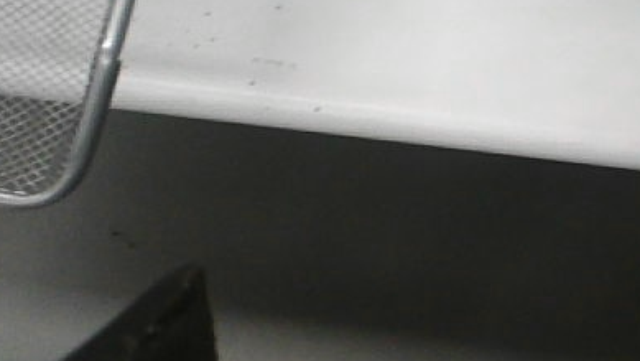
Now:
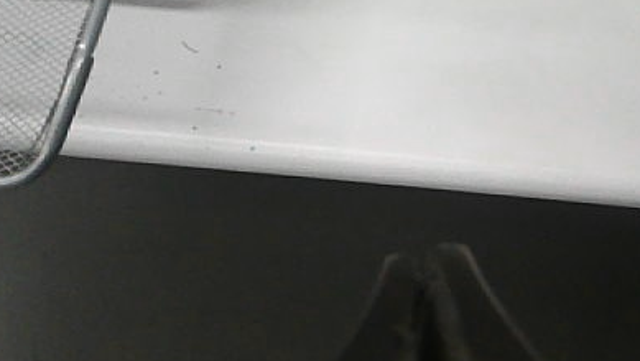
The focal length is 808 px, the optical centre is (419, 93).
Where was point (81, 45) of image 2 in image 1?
[106, 43]
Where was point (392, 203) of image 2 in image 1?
hidden
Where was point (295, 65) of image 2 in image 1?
[366, 5]
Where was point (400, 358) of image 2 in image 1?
on the gripper
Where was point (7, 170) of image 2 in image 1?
[31, 186]
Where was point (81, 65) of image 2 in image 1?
[108, 65]
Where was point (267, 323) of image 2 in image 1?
[333, 202]
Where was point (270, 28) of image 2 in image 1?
out of view
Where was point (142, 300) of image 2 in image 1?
[210, 175]
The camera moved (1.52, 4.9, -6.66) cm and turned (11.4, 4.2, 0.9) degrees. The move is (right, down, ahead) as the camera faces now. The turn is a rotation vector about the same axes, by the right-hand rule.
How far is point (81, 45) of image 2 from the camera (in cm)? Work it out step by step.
Match in image 1: (106, 43)
Lens distortion: small
With the camera's turn undone = (106, 43) rotated by (-11.4, -4.2, -0.9) degrees = (33, 211)
Parallax in y = 211 - 45 = 166 px
Pixels from centre = 211 - 93 = 118 px
Depth = (focal length * move down - pixels from centre * move ahead) / parallax = (808 * 4.9 - 118 * (-6.66)) / 166 = (3959.2 - (-785.88)) / 166 = 4745.08 / 166 = 28.6 cm
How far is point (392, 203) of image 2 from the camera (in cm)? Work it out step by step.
Match in image 1: hidden, so can't triangulate
Depth: about 110.4 cm
